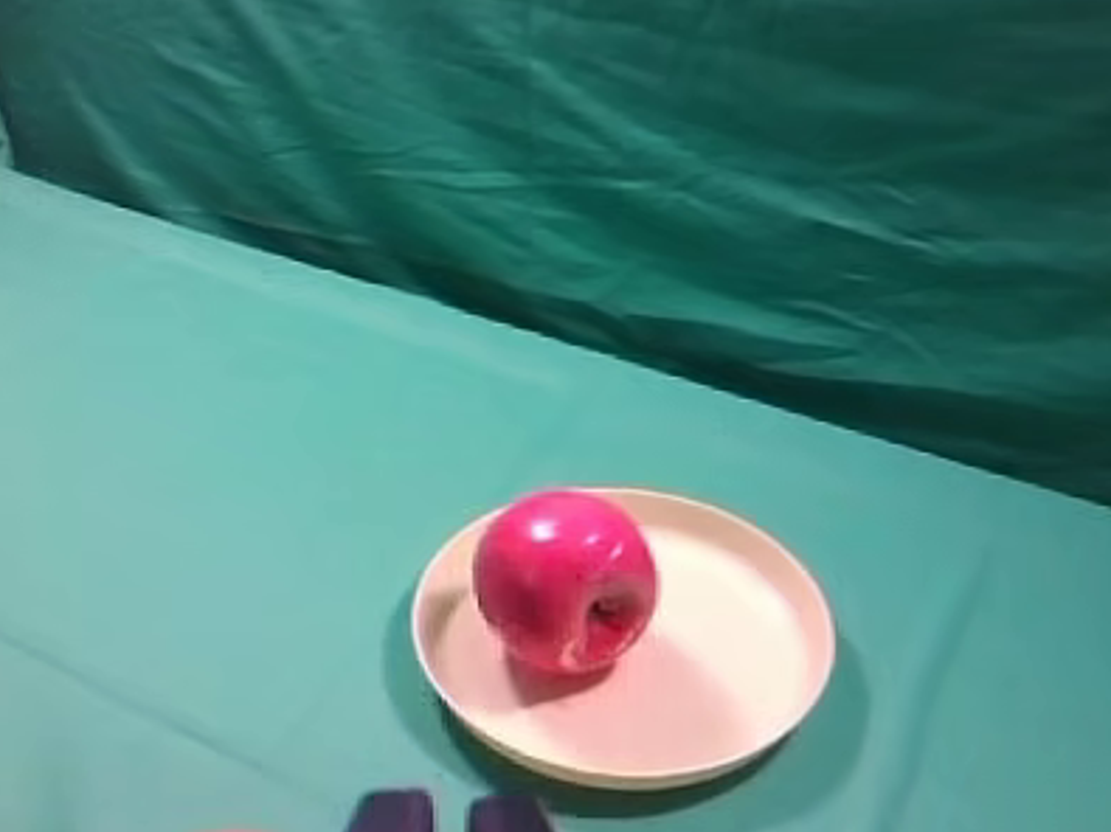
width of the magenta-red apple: 7.6 cm
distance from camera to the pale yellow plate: 62.8 cm
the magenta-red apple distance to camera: 57.1 cm
